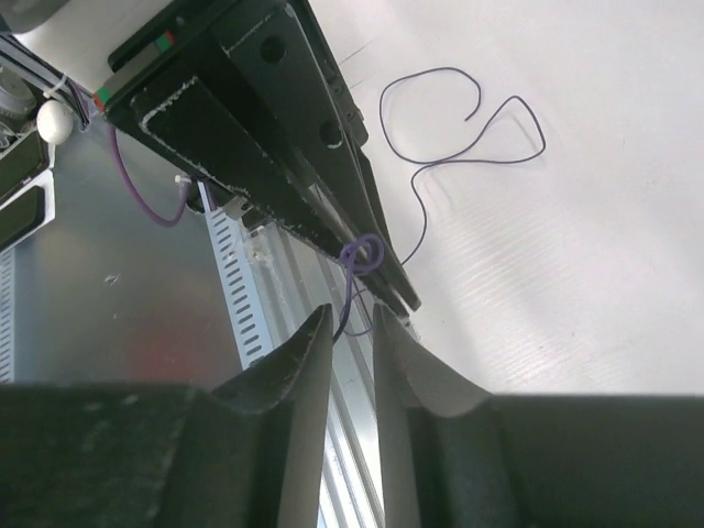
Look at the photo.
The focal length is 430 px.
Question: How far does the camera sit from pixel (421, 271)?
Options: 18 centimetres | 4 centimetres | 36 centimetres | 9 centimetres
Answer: 36 centimetres

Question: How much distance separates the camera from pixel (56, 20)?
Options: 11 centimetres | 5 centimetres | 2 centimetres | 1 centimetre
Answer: 11 centimetres

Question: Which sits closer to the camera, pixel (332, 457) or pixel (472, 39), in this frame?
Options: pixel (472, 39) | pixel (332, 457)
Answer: pixel (332, 457)

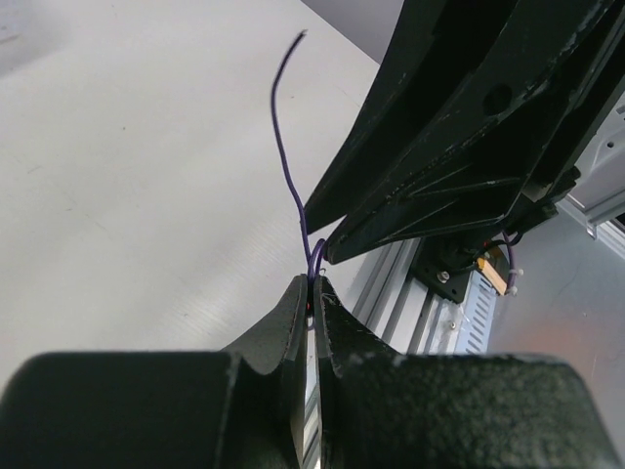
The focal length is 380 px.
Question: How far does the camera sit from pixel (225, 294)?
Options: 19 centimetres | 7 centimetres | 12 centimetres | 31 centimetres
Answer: 31 centimetres

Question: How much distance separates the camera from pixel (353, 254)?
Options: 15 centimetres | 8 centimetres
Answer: 15 centimetres

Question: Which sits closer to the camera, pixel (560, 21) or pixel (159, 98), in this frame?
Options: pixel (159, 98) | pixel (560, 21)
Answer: pixel (560, 21)

